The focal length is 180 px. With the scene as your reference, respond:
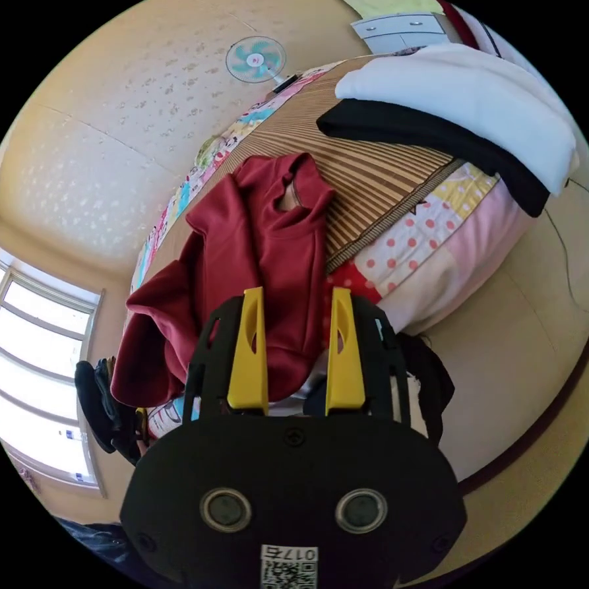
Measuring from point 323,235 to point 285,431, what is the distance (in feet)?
0.586

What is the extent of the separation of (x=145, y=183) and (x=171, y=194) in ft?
0.826

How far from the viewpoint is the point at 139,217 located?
1.207m

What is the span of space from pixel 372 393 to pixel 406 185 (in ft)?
0.652

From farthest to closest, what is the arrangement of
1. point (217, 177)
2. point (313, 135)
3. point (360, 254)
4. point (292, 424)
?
1. point (217, 177)
2. point (313, 135)
3. point (360, 254)
4. point (292, 424)

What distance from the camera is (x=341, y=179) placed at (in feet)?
0.691

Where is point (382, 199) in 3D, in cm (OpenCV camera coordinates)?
(9.3, -10.0, 16.7)

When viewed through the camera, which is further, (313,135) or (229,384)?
(313,135)

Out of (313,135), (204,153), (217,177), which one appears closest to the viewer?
(313,135)

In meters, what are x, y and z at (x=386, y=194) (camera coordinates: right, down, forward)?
(0.098, -0.106, 0.166)

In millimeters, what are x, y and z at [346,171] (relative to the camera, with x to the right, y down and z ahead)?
(69, -164, 210)

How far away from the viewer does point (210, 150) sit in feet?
2.836

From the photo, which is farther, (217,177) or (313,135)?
(217,177)

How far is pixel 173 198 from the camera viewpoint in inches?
45.48

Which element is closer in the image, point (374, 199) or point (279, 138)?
point (374, 199)

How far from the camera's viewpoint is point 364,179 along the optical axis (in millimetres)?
188

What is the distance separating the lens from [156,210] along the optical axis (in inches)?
49.10

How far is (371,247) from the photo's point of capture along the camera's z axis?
0.166 meters

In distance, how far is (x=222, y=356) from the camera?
0.075 m

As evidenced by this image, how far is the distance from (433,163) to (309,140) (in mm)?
258

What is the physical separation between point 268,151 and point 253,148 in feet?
0.469

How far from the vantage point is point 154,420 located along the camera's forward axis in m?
0.339

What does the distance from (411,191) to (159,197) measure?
1770 mm
